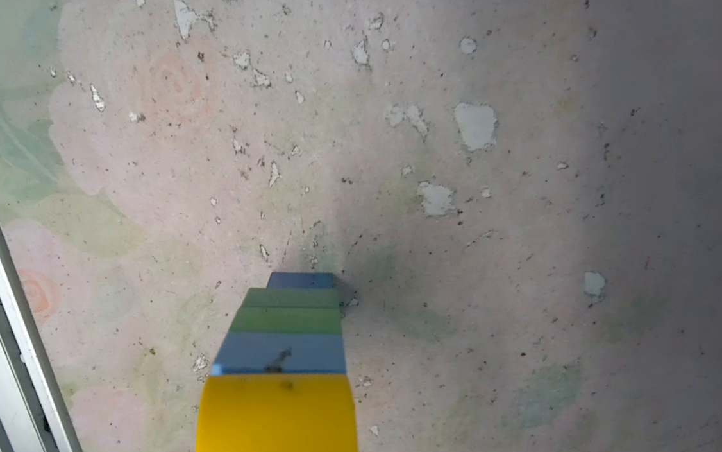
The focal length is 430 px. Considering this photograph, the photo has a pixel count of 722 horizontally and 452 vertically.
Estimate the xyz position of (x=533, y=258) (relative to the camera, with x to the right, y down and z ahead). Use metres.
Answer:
(0.086, 0.018, 0.250)

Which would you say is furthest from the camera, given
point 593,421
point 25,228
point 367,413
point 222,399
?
point 593,421

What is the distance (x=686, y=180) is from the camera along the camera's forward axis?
25.6 cm

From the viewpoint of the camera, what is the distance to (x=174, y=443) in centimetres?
23.4

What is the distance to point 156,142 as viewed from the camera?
0.206 metres

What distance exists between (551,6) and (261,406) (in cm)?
21.6

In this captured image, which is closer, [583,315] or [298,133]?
[298,133]

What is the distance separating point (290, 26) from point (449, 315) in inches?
6.20

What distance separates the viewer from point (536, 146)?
0.240m

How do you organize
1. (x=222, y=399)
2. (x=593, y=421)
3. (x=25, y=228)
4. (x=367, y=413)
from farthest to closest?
(x=593, y=421)
(x=367, y=413)
(x=25, y=228)
(x=222, y=399)

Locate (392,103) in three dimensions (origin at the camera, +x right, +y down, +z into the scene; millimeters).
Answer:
(12, -52, 224)

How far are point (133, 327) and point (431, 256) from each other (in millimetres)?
166

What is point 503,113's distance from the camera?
234 millimetres

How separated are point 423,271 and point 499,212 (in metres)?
0.045

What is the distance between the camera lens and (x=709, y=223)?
262mm

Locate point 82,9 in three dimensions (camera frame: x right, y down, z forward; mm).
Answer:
(-128, -93, 192)

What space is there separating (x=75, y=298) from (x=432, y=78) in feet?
0.693

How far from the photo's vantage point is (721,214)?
0.860 feet

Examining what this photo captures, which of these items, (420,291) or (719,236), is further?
(719,236)

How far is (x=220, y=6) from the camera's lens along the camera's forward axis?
0.666 feet

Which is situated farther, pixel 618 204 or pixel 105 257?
pixel 618 204

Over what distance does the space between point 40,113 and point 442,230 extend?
20.9 centimetres

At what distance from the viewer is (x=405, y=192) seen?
0.232m
